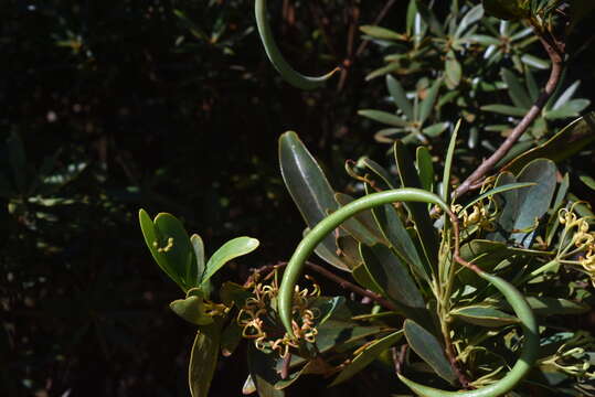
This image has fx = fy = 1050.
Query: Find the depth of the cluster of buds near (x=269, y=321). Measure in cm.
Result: 42.3
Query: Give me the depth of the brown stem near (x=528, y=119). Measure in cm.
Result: 46.2
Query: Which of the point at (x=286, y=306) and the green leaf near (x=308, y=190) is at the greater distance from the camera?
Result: green leaf near (x=308, y=190)
